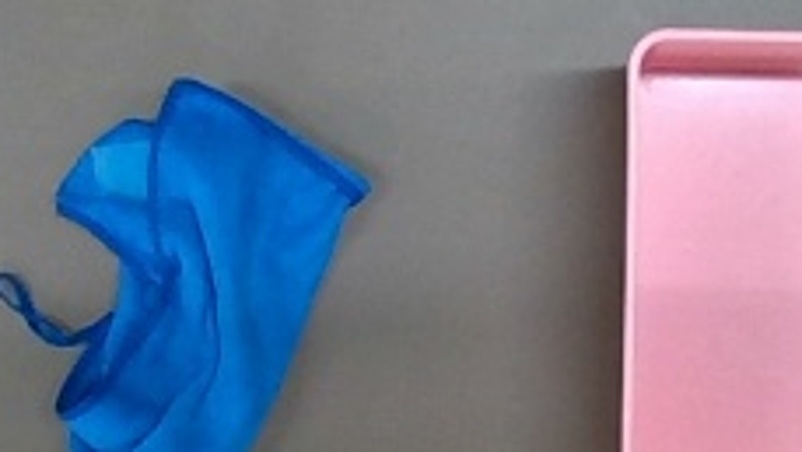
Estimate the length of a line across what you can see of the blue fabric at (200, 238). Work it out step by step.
Real size ~ 17.5 cm
Opposite edges: (70, 446), (271, 125)
Apparent size = sqrt((271 - 70)**2 + (446 - 125)**2) = 379 px
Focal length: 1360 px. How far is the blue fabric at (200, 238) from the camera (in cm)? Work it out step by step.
Depth = focal length * real size / apparent size = 1360 * 17.5 / 379 = 62.8 cm
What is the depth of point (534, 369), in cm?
64.2
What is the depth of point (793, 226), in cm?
62.8
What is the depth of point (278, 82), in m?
0.624
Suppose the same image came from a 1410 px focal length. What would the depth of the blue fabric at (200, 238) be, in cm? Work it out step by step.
Depth = focal length * real size / apparent size = 1410 * 17.5 / 379 = 65.1 cm
